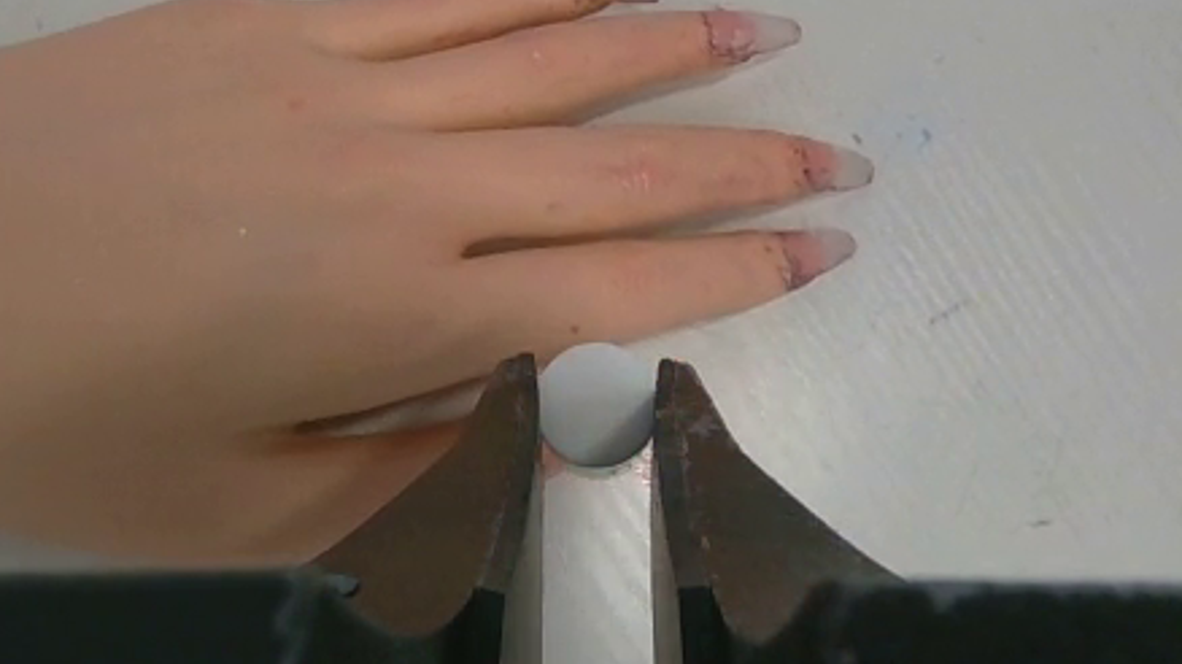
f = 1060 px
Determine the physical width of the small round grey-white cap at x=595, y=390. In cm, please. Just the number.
1.3
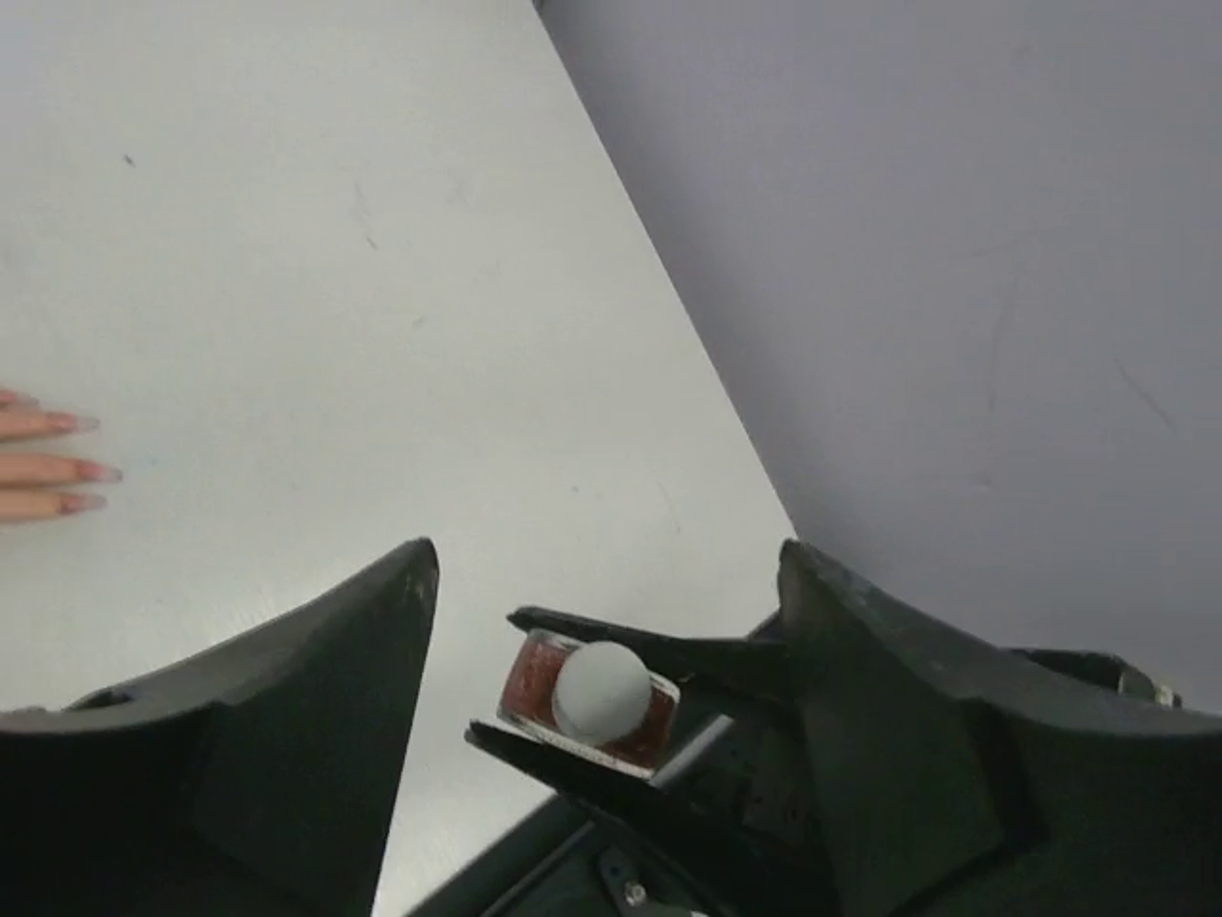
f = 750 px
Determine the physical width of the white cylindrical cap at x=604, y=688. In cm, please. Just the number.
2.0
